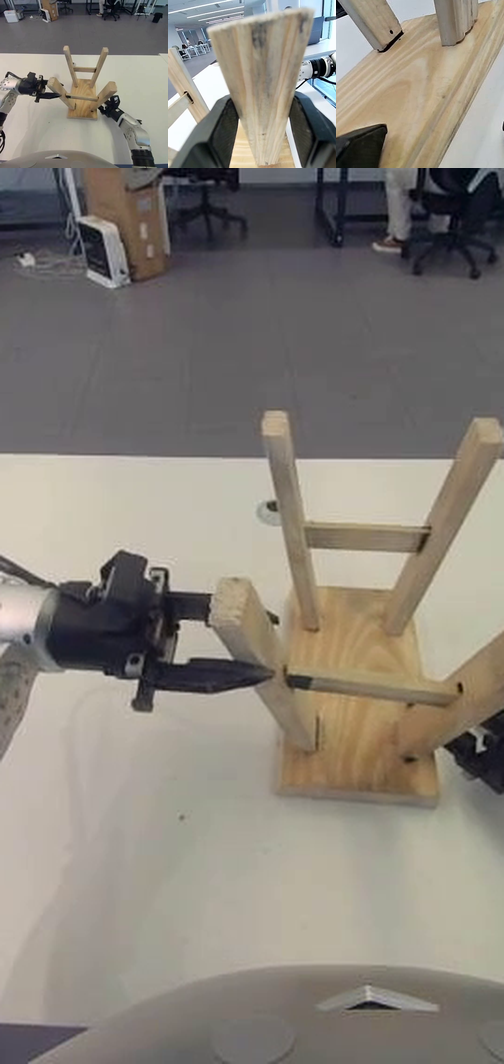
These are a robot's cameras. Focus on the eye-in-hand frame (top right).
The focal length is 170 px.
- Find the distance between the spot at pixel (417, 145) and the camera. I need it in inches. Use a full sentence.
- The distance between the lens and the spot at pixel (417, 145) is 3.7 inches.
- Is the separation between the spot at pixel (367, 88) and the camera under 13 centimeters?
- No.
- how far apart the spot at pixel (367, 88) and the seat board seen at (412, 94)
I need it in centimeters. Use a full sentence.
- distance from the spot at pixel (367, 88) to the seat board seen at (412, 94) is roughly 6.2 centimeters
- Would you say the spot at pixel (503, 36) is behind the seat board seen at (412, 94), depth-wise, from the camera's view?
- Yes.
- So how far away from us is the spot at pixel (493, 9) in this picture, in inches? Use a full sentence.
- In camera coordinates, the spot at pixel (493, 9) has a depth of 6.8 inches.
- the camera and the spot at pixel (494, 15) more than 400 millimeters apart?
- No.
